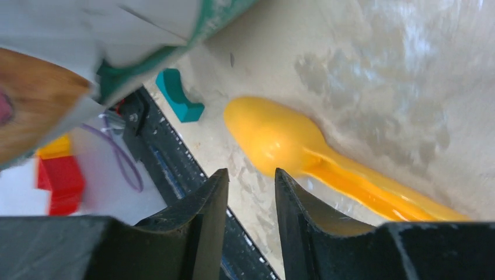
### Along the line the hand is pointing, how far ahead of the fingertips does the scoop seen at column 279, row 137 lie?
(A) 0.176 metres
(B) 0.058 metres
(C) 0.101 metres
(B) 0.058 metres

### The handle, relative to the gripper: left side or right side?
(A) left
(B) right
(B) right

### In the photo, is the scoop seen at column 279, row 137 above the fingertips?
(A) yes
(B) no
(A) yes

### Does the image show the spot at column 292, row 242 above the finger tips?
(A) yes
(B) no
(B) no

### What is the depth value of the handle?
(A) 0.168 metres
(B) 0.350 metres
(A) 0.168 metres

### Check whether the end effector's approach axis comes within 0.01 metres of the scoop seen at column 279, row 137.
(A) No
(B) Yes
(A) No

